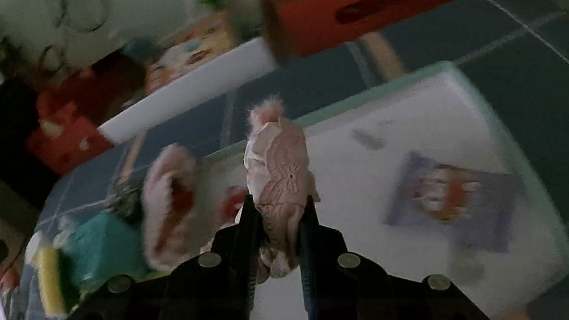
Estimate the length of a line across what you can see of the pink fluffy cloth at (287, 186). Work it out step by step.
True size ~ 2.4 cm
Endpoints: (249, 191), (315, 183)
Size in the image = sqrt((315 - 249)**2 + (191 - 183)**2) = 66 px
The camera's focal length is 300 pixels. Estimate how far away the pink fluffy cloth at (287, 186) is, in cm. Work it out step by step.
Depth = focal length * true size / size in the image = 300 * 2.4 / 66 = 10.9 cm
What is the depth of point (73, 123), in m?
0.58
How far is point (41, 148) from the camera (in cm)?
62.4
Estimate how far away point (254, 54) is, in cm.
49.6
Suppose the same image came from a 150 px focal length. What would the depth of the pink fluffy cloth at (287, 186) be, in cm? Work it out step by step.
Depth = focal length * true size / size in the image = 150 * 2.4 / 66 = 5.5 cm
